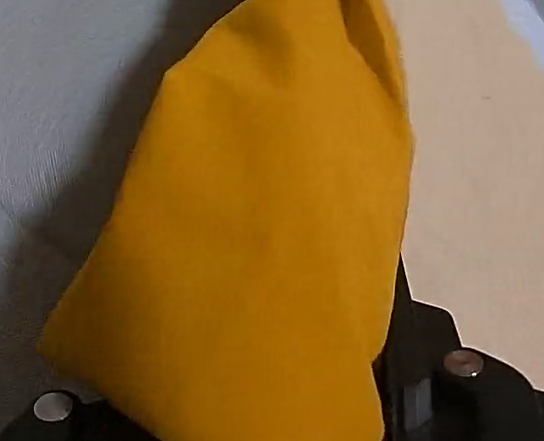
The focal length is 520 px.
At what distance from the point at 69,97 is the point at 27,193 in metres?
0.040

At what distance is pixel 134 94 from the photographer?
0.197 m

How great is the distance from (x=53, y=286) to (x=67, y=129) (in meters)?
0.056

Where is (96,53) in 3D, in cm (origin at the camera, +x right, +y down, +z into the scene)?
(-7.0, -6.2, 18.8)

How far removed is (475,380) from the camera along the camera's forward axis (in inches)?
3.07

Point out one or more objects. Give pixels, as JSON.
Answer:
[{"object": "yellow sleeve", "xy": [255, 215]}]

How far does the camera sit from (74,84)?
0.181 meters

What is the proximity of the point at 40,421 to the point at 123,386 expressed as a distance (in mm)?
16

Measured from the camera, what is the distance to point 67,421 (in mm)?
73

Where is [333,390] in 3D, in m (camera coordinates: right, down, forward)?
(0.009, 0.027, 0.079)

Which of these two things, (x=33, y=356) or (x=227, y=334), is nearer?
(x=227, y=334)

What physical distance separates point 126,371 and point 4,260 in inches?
4.15

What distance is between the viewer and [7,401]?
150 mm

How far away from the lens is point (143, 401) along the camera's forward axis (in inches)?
2.89

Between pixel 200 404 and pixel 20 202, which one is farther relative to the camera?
pixel 20 202

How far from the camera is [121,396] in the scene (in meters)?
0.075

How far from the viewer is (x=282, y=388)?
0.251 feet

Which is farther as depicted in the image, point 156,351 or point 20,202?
point 20,202
